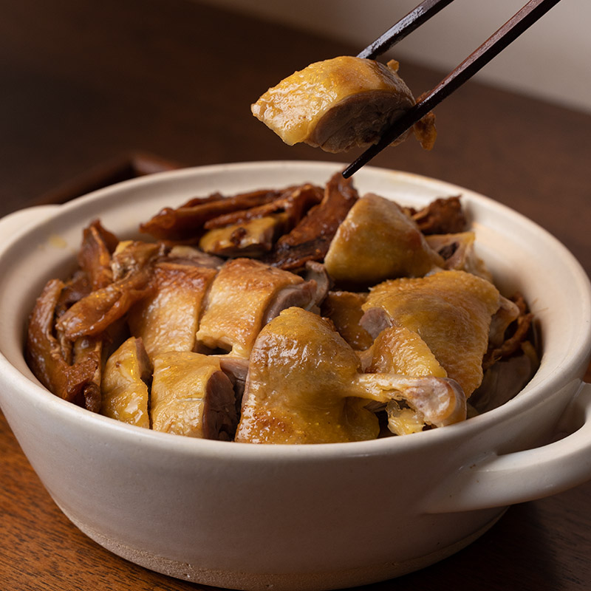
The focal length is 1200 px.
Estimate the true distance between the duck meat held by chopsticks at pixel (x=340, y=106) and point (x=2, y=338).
16.4 centimeters

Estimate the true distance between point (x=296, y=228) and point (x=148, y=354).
9.7 centimeters

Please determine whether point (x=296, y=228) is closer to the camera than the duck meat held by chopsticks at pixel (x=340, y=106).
no

